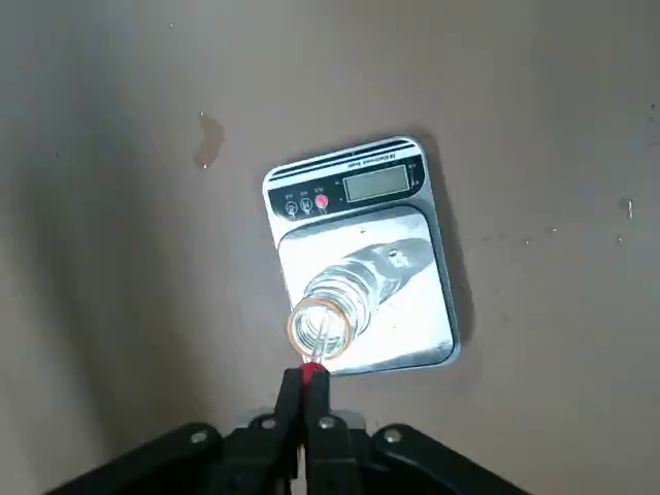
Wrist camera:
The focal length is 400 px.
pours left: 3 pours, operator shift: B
Query: Quick one: how much further out is the electronic balance at (416, 322) than point (311, 401)?
Result: 22.3 centimetres
Query: From the camera, how far is point (473, 332)?
Result: 36.8 centimetres
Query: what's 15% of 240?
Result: 36
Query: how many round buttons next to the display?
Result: Three buttons
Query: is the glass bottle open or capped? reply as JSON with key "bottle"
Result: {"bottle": "open"}
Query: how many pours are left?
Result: There are 3 pours left.
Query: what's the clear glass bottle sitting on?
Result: A small digital scale
